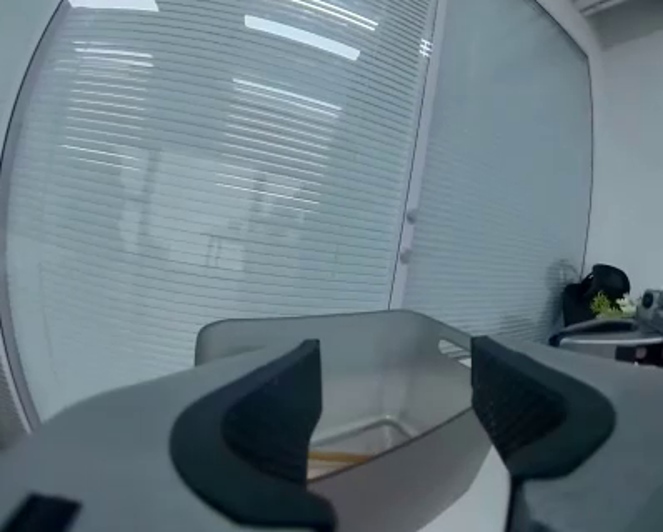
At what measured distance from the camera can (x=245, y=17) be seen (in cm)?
45.2

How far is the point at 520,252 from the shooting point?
759 millimetres

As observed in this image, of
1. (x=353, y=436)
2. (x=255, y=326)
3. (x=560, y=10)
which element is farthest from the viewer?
(x=560, y=10)

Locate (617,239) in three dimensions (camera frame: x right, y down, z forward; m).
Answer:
(1.341, -0.061, 0.716)

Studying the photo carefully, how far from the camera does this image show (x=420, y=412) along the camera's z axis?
1.431 feet

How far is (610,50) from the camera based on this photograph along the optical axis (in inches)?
22.19

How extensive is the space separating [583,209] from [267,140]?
1413 millimetres

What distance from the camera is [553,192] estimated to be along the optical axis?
0.75 m

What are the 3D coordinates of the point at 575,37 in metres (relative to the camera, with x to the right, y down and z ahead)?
(1.320, -1.284, 0.611)

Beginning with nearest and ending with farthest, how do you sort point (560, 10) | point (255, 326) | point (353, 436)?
point (255, 326) → point (353, 436) → point (560, 10)

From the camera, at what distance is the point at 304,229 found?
60.3cm

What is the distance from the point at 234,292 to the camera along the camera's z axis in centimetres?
60.0

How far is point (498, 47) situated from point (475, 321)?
1.04 m

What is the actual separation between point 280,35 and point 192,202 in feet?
1.48

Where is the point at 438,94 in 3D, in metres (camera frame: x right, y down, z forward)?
(0.298, -0.508, 0.585)

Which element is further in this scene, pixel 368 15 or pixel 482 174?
pixel 482 174

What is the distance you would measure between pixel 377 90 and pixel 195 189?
0.51 m

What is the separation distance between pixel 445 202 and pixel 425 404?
52.6 centimetres

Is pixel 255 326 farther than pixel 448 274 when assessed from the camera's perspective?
No

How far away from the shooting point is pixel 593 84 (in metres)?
0.69

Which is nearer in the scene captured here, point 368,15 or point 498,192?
point 368,15

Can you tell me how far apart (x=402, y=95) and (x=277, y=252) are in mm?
530

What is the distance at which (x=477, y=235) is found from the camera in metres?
0.70
